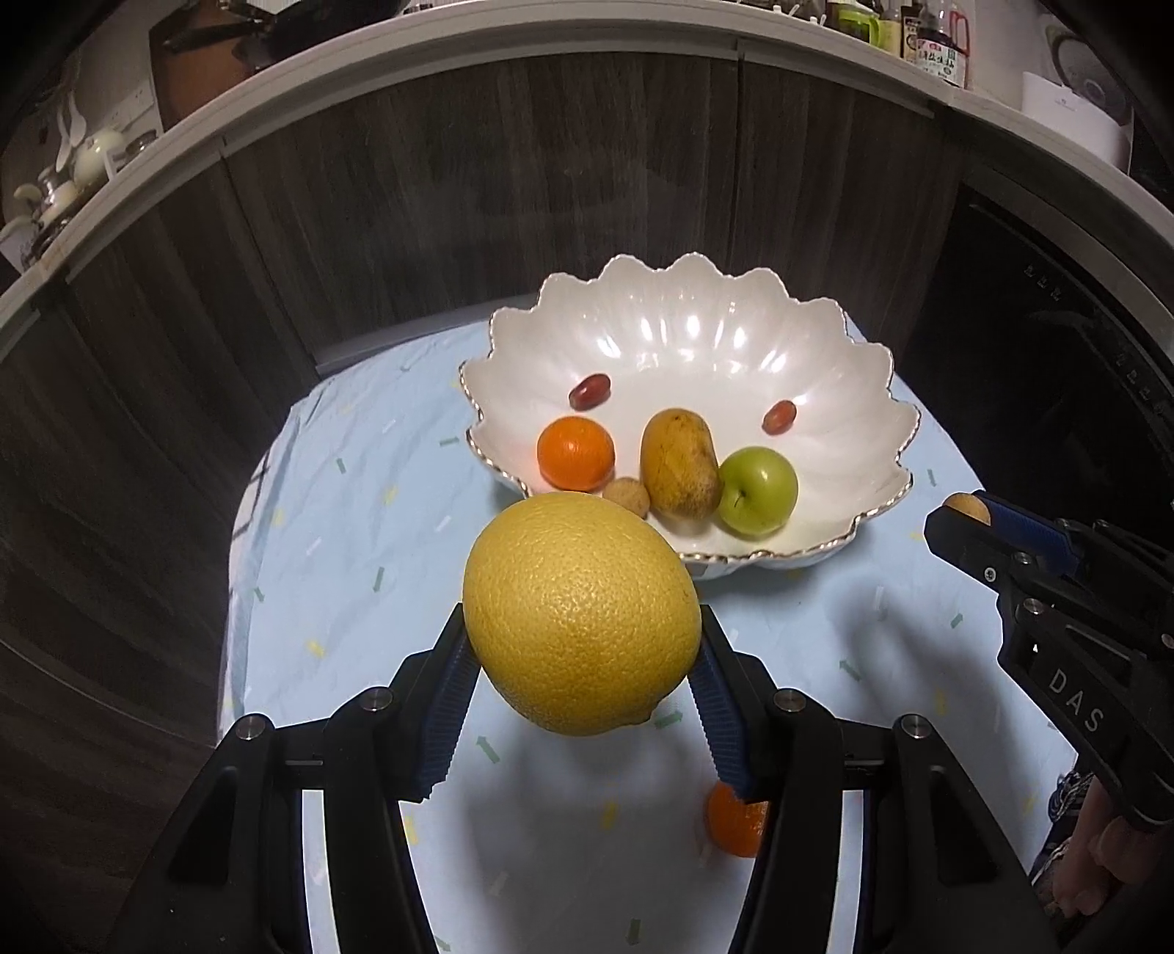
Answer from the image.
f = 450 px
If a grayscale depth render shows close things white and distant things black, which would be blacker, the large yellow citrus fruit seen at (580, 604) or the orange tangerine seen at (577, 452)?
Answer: the orange tangerine
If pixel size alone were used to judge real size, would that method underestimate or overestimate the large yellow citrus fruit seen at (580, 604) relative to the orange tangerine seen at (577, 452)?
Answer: overestimate
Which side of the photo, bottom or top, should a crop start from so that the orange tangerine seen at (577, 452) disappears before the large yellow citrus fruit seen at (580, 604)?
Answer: top
